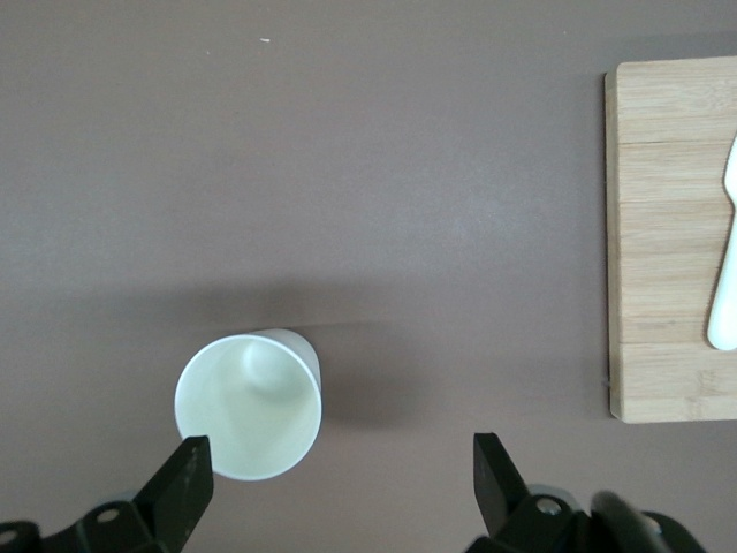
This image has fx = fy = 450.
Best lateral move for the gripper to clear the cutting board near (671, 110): left.
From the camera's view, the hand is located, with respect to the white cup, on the right.
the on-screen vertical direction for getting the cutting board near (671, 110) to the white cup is down
